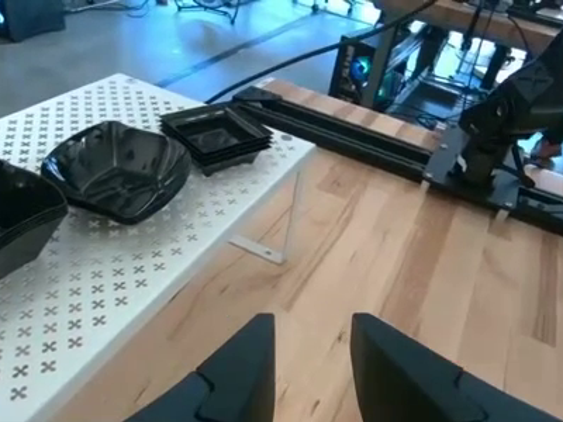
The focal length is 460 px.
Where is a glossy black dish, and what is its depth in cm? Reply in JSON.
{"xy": [117, 168], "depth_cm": 31.3}
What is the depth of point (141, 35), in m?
3.220
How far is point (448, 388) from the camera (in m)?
0.068
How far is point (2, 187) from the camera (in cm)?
24.9
